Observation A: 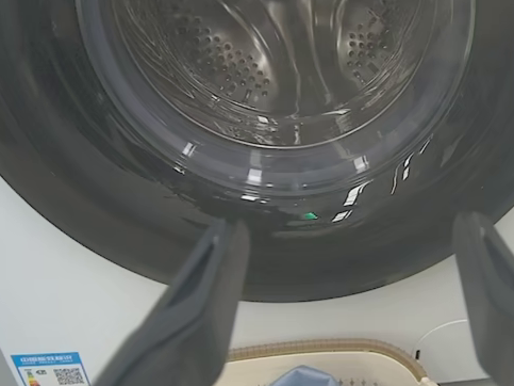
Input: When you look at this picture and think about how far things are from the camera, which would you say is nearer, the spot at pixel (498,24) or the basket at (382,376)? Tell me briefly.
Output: Closer: the spot at pixel (498,24)
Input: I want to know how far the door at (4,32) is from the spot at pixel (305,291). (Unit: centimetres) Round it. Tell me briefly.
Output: Somewhere around 30 centimeters.
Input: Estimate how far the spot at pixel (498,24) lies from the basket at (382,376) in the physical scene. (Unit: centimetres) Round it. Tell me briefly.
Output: Estimated: 35 centimeters.
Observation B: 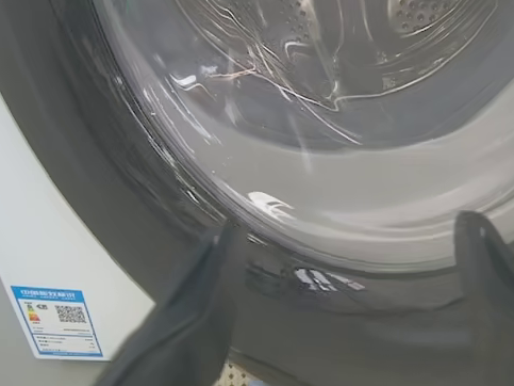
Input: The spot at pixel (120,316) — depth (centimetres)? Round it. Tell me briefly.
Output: I'd estimate 54 centimeters.
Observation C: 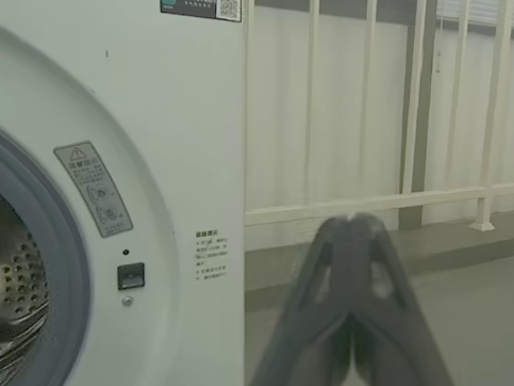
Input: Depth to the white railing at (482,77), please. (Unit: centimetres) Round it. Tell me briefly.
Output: Looks like 150 centimeters.
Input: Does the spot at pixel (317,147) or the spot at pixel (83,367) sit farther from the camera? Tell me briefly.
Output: I think the spot at pixel (317,147).
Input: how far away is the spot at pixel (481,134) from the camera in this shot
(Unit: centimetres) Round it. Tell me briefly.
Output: Around 156 centimeters.
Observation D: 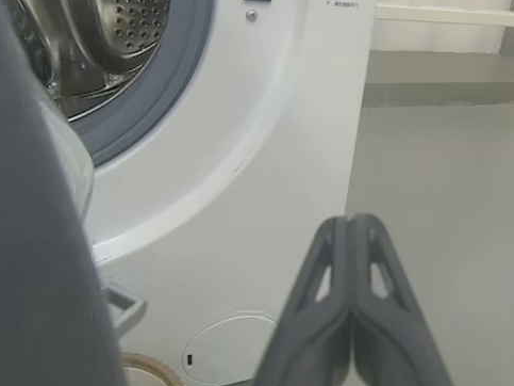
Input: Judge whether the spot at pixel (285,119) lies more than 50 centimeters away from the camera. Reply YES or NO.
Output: NO
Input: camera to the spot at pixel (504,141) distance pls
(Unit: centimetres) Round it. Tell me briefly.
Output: Depth: 117 centimeters.
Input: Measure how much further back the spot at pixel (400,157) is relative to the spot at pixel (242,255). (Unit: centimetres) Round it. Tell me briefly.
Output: Approximately 59 centimeters.
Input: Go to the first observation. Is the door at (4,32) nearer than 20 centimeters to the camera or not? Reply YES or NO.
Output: NO
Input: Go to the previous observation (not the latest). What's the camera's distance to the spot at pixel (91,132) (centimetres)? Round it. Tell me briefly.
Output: The spot at pixel (91,132) sits about 41 centimeters away.
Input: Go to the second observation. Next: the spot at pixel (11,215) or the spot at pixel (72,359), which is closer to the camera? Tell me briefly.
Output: The spot at pixel (11,215) is nearer the lens.
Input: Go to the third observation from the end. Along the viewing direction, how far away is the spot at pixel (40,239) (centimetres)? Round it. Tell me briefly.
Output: Roughly 48 centimeters.
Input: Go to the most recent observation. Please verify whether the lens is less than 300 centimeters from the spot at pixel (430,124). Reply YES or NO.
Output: YES
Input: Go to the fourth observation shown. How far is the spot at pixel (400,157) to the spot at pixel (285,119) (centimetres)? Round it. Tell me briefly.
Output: That's roughly 72 centimeters.
